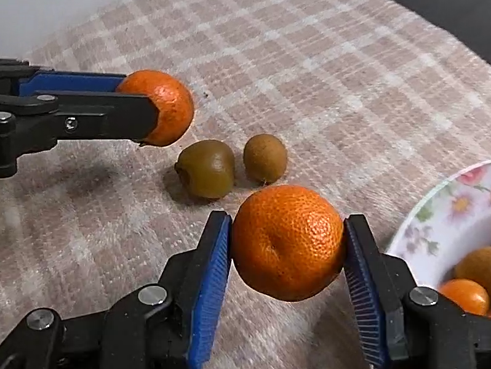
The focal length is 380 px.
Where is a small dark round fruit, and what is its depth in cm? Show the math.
Location: (207, 165)
Endpoints: (204, 140), (204, 198)
Size in pixels = 198 - 140 = 58 px
Actual size ≈ 3.1 cm
Depth = focal length · actual size / size in pixels = 380 · 3.1 / 58 = 20.3 cm
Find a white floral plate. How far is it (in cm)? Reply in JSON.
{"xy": [473, 210], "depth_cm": 17.1}
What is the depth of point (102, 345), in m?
0.060
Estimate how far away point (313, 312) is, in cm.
16.5
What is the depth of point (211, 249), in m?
0.098
